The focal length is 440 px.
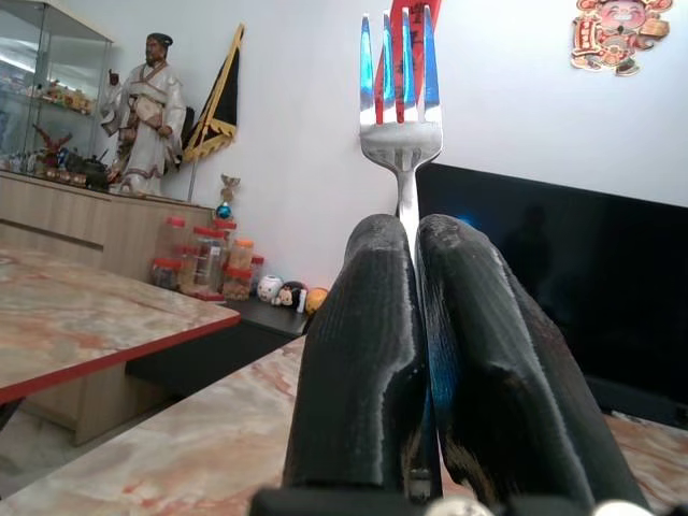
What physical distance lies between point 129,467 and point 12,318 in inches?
16.09

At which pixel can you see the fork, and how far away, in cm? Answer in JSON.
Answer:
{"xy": [402, 140], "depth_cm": 12.1}

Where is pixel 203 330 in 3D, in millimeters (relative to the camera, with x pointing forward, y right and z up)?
(823, -264, -152)

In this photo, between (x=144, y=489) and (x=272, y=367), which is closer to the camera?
(x=144, y=489)

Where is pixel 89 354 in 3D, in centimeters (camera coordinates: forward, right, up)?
(55.2, -32.5, -13.3)

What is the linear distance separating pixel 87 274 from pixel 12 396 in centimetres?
55.7

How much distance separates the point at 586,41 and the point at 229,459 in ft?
5.980

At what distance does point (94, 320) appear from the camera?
677 millimetres

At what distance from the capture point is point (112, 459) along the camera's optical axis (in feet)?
1.149

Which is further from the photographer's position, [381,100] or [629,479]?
[381,100]

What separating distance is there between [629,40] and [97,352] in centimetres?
188.8

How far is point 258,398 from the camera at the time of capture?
0.522m

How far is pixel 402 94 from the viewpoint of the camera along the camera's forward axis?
0.126 m

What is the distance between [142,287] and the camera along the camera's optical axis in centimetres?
95.2

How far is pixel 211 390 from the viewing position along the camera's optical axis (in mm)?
516

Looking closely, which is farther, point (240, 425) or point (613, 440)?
point (240, 425)

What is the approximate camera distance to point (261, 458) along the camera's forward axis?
396 mm

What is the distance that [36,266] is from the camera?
934mm
